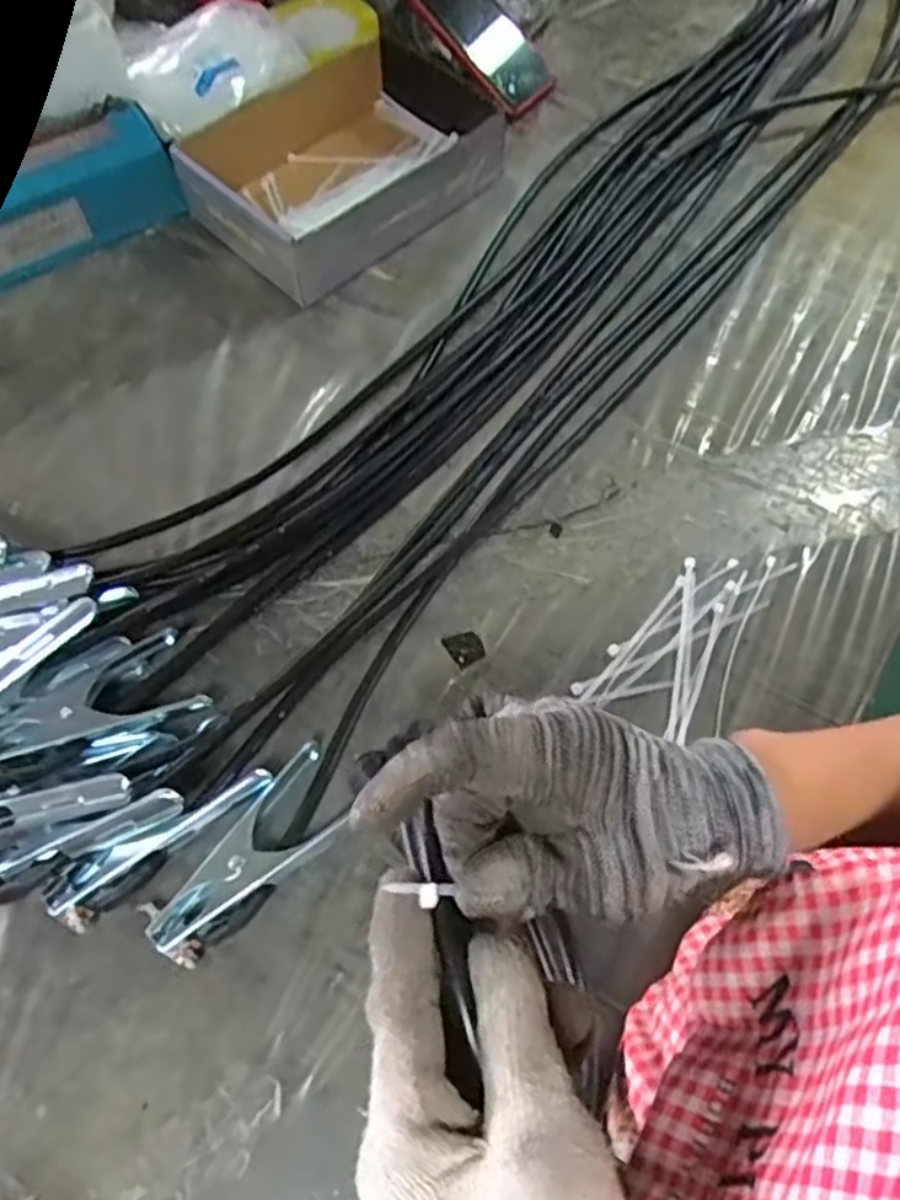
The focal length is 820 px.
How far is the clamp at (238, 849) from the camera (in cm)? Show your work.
Edges: (318, 757), (148, 940)
True span ≈ 14.3 cm
Apparent span = √((318 − 148)² + (940 − 757)²) = 250 px
Depth = focal length × true span ÷ apparent span = 820 × 14.3 ÷ 250 = 46.9 cm
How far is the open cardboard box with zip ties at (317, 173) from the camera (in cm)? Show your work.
Edges: (214, 236), (478, 95)
True span ≈ 26.8 cm
Apparent span = √((478 − 214)² + (236 − 95)²) = 299 px
Depth = focal length × true span ÷ apparent span = 820 × 26.8 ÷ 299 = 73.5 cm
